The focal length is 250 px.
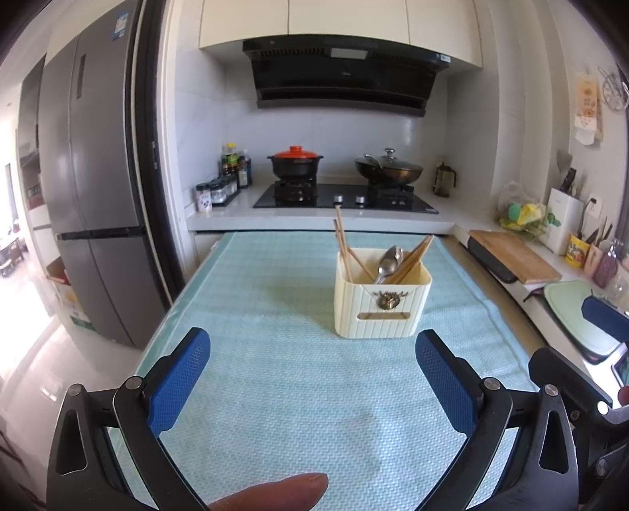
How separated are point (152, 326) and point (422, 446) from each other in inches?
49.68

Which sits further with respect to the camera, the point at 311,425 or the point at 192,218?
the point at 192,218

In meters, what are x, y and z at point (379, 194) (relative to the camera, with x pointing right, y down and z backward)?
(0.282, -0.264, -1.020)

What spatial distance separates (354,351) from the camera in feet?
1.34

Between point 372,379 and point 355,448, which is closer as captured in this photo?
point 355,448

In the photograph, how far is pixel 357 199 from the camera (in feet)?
3.11

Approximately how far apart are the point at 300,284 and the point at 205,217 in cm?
50.6

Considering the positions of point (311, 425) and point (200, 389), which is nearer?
point (311, 425)

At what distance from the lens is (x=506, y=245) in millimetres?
623

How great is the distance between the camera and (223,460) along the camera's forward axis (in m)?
0.22

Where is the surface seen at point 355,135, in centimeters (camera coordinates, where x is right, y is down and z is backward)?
(22.5, -65.2, -121.3)

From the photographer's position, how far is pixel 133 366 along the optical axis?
1.06 meters

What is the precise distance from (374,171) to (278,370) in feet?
2.79

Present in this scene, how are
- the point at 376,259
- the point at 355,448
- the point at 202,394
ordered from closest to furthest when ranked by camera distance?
the point at 355,448 < the point at 202,394 < the point at 376,259

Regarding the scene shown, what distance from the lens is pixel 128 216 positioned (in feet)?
2.48

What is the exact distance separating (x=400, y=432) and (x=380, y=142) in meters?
1.32

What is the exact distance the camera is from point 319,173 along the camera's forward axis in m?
1.32

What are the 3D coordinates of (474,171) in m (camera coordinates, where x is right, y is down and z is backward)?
(0.769, -0.406, -0.953)

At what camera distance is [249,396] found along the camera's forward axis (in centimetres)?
32.1

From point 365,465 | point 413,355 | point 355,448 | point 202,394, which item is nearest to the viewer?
point 365,465

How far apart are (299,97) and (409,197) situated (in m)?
0.73

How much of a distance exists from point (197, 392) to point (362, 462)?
0.27m

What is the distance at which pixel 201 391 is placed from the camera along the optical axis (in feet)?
1.04
